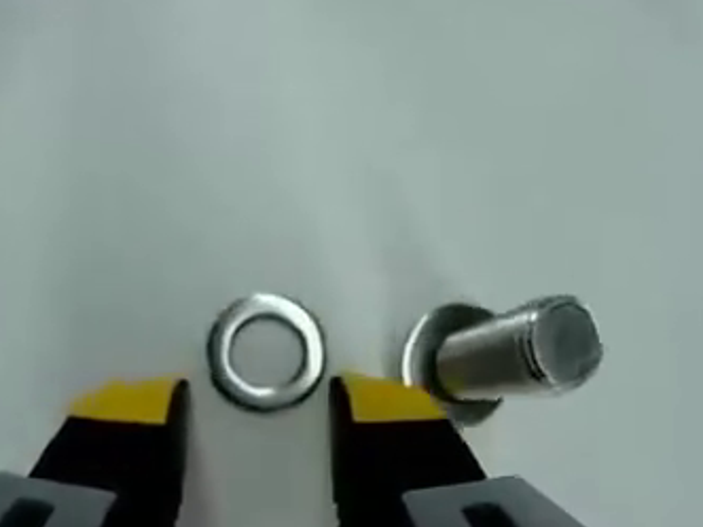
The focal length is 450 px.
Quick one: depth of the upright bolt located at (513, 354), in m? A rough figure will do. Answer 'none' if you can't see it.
About 0.08 m
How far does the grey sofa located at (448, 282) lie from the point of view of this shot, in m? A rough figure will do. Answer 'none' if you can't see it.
none
